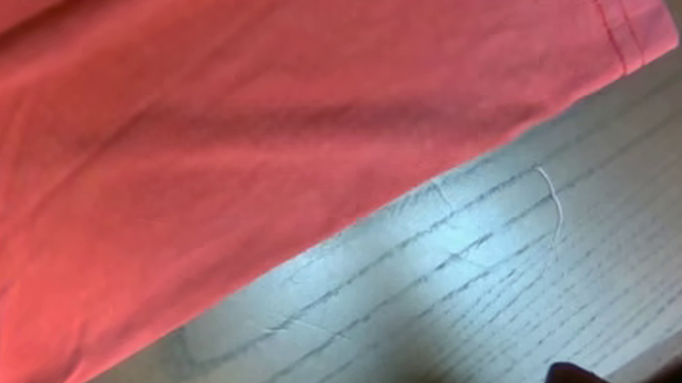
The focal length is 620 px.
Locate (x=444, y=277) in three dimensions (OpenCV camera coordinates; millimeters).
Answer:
(44, 38, 285)

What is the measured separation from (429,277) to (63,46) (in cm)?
18.1

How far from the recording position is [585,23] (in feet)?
0.797

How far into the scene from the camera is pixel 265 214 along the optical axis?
0.852ft

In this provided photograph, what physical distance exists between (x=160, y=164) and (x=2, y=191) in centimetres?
6.9

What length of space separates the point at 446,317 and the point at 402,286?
27 millimetres

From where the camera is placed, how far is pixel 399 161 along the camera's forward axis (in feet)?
0.845

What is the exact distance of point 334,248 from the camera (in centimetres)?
27.2

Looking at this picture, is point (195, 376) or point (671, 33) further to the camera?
point (195, 376)

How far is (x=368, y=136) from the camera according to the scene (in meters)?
0.250

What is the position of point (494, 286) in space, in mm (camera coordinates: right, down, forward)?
(66, 42, 291)

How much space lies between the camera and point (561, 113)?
258 mm

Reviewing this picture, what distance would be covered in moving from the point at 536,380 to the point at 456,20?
181 millimetres

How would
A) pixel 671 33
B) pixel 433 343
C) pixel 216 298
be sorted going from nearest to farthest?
1. pixel 671 33
2. pixel 216 298
3. pixel 433 343

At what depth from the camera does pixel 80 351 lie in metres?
0.278

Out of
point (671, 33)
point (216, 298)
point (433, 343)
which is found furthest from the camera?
point (433, 343)

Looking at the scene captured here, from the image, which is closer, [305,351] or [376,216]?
[376,216]

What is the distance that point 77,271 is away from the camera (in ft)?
0.850

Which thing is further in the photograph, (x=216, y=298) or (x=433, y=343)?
(x=433, y=343)

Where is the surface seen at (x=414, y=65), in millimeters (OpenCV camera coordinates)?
(26, -47, 240)

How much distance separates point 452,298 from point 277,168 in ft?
0.336

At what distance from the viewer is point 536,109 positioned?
255 millimetres
